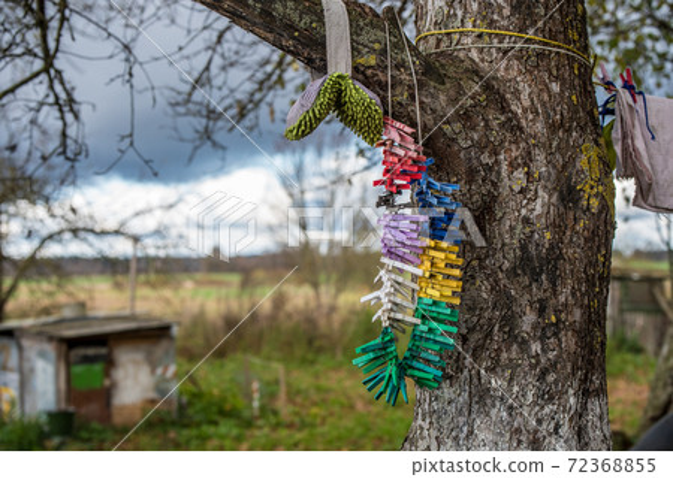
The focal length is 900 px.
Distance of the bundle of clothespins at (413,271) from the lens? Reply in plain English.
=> Looking through the camera, the bundle of clothespins at (413,271) is about 141.5 cm away.
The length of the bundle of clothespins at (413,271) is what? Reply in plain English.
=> The longest visible dimension of the bundle of clothespins at (413,271) is 43.0 cm.
